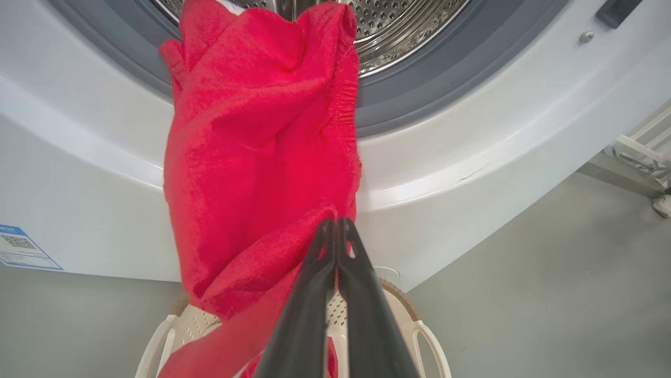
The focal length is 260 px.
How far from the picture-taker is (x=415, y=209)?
0.890 feet

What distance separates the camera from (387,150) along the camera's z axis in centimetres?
23.3

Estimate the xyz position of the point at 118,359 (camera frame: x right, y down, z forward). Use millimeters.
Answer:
(-289, 212, 317)

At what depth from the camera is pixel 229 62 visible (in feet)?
0.54

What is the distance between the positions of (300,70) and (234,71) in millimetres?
46

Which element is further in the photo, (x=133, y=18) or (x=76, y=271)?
(x=76, y=271)

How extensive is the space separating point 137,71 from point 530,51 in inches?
11.22

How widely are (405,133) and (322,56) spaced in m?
0.09

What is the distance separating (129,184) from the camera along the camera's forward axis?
0.846 feet

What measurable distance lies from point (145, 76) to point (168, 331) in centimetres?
24.6

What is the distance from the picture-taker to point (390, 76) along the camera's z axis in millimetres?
229

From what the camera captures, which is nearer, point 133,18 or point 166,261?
point 133,18

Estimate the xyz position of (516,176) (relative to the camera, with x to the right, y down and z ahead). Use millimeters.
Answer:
(166, -22, 230)

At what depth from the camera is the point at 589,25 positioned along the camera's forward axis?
0.524 ft

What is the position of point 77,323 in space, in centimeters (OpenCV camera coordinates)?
(-35.0, 16.8, 32.0)

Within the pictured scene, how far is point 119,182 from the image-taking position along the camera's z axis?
25.8 cm

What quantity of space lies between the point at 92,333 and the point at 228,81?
0.40 metres

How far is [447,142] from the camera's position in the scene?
0.745 feet

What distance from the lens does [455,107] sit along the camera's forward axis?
0.671 ft

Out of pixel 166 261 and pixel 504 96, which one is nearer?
pixel 504 96

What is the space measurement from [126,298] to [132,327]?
0.144 ft

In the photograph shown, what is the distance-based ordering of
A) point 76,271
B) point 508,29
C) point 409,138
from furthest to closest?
1. point 76,271
2. point 409,138
3. point 508,29

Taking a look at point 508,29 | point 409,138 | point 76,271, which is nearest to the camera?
point 508,29
